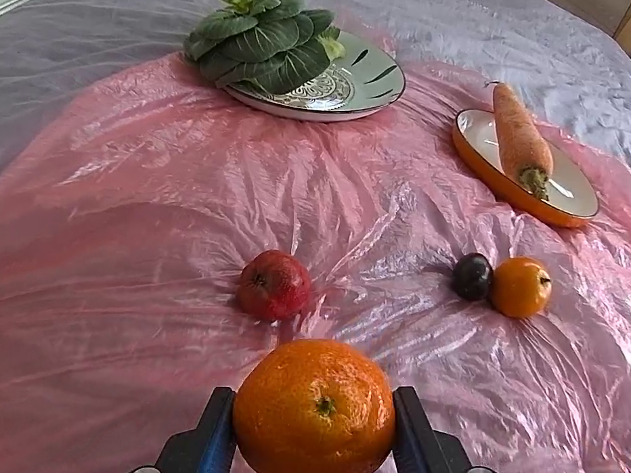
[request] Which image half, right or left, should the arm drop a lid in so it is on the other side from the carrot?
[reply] left
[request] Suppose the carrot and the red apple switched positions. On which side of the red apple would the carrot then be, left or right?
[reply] left
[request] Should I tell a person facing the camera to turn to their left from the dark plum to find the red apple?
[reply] no
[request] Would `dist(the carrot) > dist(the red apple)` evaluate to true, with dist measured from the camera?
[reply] yes
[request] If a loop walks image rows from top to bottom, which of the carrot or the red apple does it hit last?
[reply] the red apple
